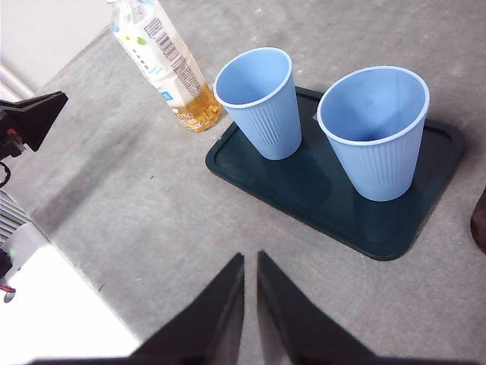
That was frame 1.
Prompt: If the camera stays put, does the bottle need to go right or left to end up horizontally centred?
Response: right

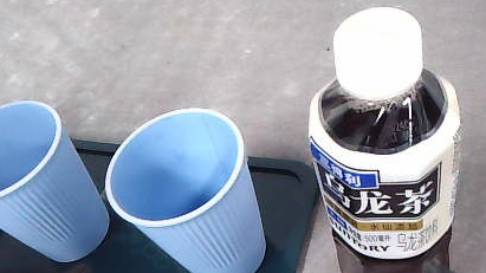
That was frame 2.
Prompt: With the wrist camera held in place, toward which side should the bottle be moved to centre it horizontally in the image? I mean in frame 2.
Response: left

